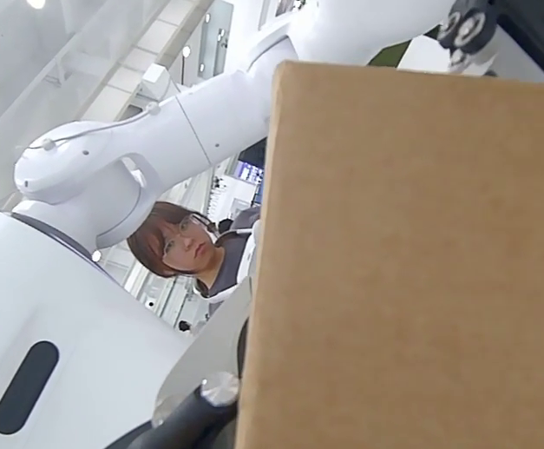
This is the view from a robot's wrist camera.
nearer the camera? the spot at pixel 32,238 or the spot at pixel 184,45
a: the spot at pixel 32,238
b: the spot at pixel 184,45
a
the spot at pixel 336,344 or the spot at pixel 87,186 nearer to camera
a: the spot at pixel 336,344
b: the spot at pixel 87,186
a
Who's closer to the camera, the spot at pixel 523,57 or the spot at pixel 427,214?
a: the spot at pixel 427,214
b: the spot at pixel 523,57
a
